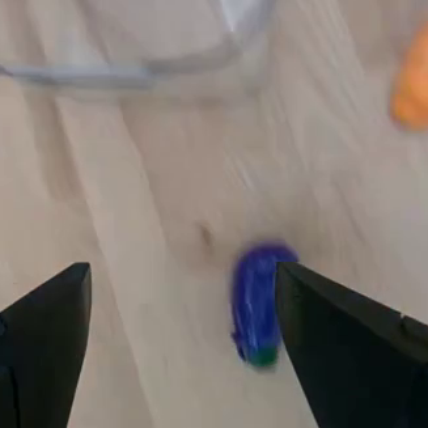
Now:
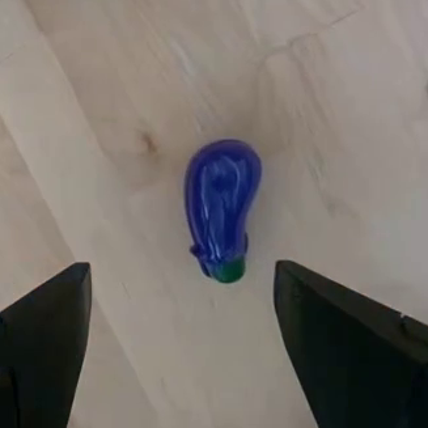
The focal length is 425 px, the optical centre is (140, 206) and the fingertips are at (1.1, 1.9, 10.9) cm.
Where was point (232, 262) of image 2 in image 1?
[266, 349]
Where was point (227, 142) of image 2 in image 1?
[273, 244]
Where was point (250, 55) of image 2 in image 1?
[300, 177]
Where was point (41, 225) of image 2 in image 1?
[100, 292]
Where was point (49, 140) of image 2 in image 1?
[122, 223]
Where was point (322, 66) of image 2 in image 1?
[360, 193]
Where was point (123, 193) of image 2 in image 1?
[178, 275]
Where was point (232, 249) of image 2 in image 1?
[267, 338]
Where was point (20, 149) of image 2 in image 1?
[95, 227]
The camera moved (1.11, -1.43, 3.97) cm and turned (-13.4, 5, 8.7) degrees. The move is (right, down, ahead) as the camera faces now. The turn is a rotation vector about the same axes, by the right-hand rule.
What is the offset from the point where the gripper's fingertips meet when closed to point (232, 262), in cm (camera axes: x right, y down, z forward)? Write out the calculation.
Match in image 1: (266, 349)
Lens distortion: small
With the camera's turn undone = (266, 349) rotated by (13.4, -5, -8.7) degrees = (234, 227)
Shift in y = 227 - 262 = -35 px
Pixels from centre = 227 - 206 = 21 px
Depth = (focal length * move down - pixels from centre * move ahead) / shift = (425 * (-1.43) - 21 * 3.97) / (-35) = (-607.75 - 83.37) / (-35) = -691.12 / (-35) = 19.7 cm
Right of the camera = (x - centre x) * depth / focal length = (232 - 140) * 19.7 / 425 = 4.3 cm
Down from the camera = (y - centre y) * depth / focal length = (262 - 206) * 19.7 / 425 = 2.6 cm
From the fingertips = (right, down, depth) - fingertips = (4.3, 2.6, 19.7) - (1.1, 1.9, 10.9) = (3.2, 0.7, 8.8) cm
Between the fingers? no
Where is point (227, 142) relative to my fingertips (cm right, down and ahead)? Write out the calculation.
Match in image 1: (273, 244)
Lens distortion: small
With the camera's turn undone = (273, 244) rotated by (13.4, -5, -8.7) degrees = (231, 127)
Shift in y = 127 - 142 = -15 px
Pixels from centre = 127 - 206 = -79 px
Depth = (focal length * move down - pixels from centre * move ahead) / shift = (425 * (-1.43) - (-79) * 3.97) / (-15) = (-607.75 - (-313.63)) / (-15) = -294.12 / (-15) = 19.6 cm
Right of the camera = (x - centre x) * depth / focal length = (227 - 140) * 19.6 / 425 = 4.0 cm
Down from the camera = (y - centre y) * depth / focal length = (142 - 206) * 19.6 / 425 = -3.0 cm
From the fingertips = (right, down, depth) - fingertips = (4.0, -3.0, 19.6) - (1.1, 1.9, 10.9) = (2.9, -4.9, 8.7) cm
Between the fingers? no
